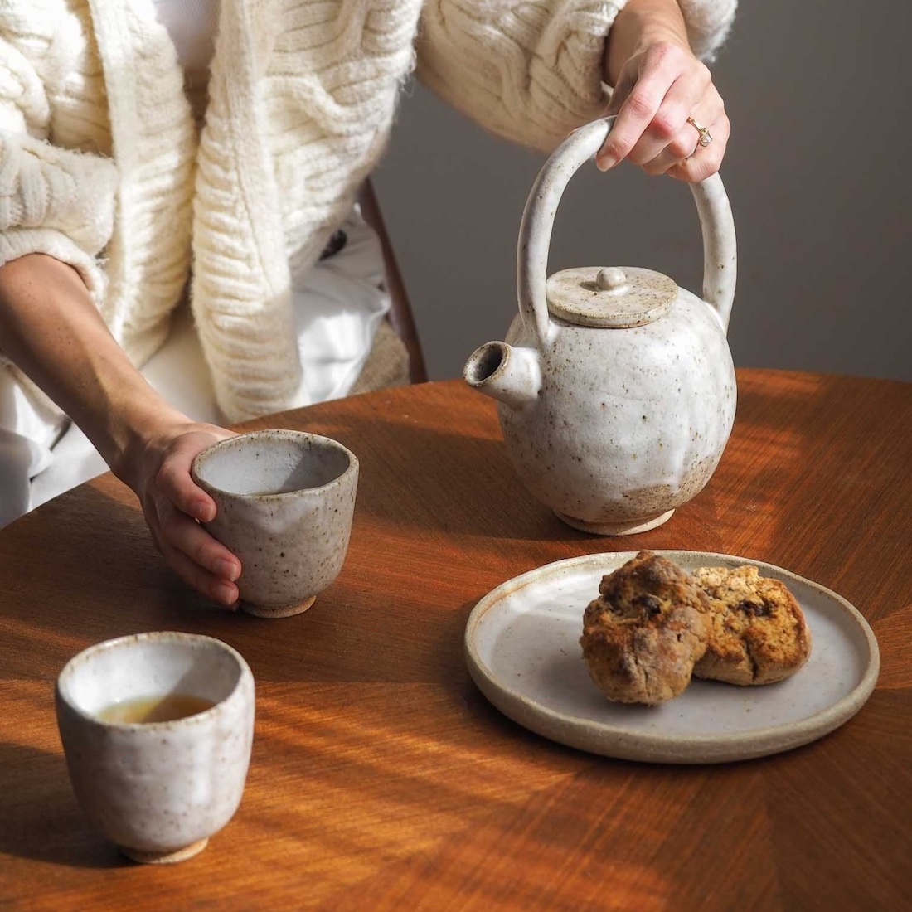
Check whether the width of the cup held in hand at 280,513 is under 4.2 cm. (yes/no)
no
I'm about to grab the ceramic cup at 157,756. How wide is it?
The ceramic cup at 157,756 is roughly 7.8 cm across.
Can I get the width of the ceramic teapot at 613,368?
The width across the ceramic teapot at 613,368 works out to 14.4 cm.
what is distance of the baked scone at 645,631 to the camera
The distance between the lens and the baked scone at 645,631 is 83.9 cm.
The baked scone at 645,631 — how wide is it in reality?
To fit around the baked scone at 645,631, the fingers should spread 6.8 cm.
Between the ceramic teapot at 613,368 and the teapot lid at 610,295, who has larger size in reality?
Going by longest dimension, the larger of the ceramic teapot at 613,368 and the teapot lid at 610,295 is the ceramic teapot.
